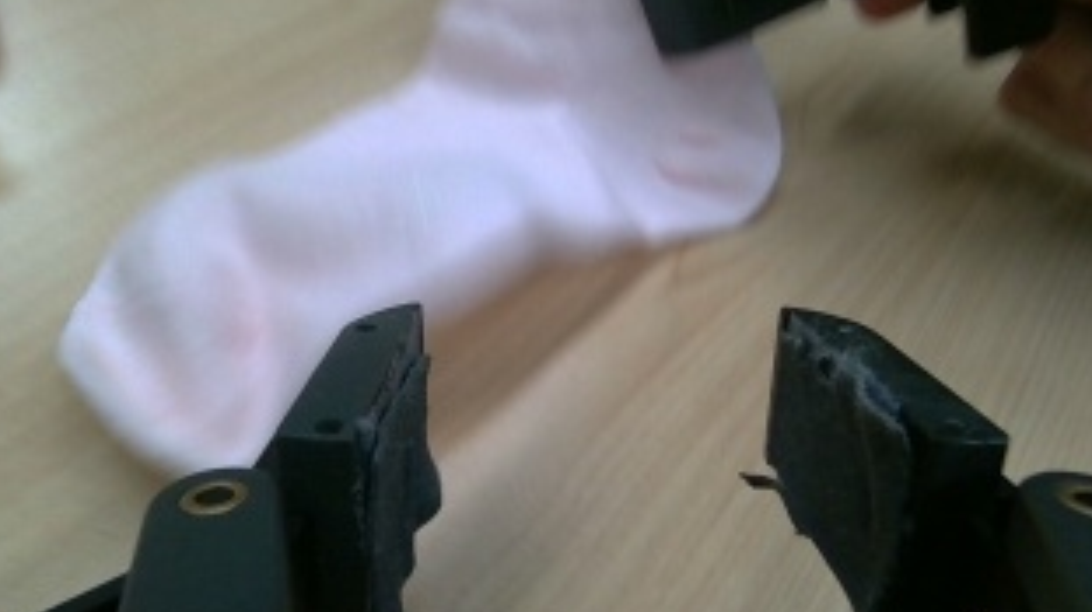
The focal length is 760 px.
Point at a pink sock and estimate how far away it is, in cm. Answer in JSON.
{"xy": [558, 148], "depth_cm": 19.2}
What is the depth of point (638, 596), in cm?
13.6
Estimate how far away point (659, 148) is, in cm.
19.7
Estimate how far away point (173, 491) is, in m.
0.070
